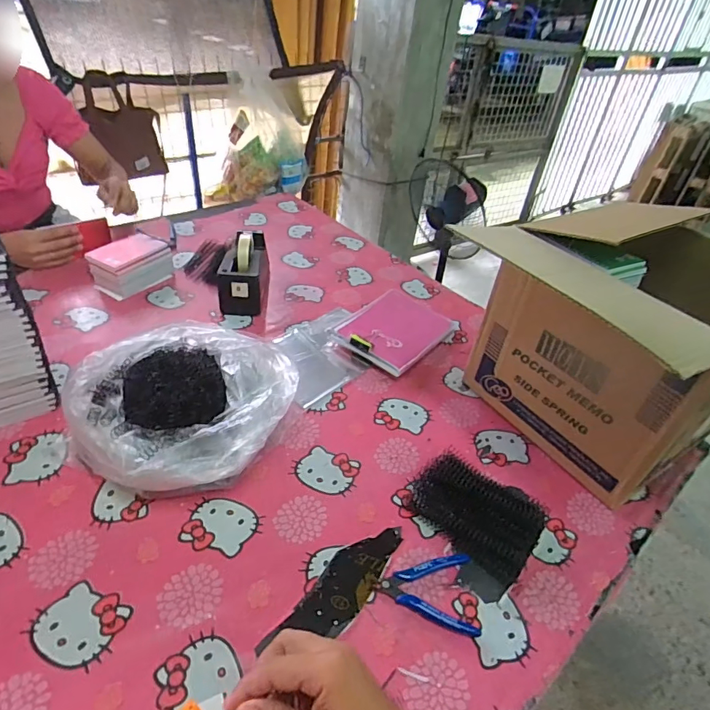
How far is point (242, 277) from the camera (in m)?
0.889
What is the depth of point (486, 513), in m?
0.582
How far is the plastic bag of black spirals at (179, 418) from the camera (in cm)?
62.1
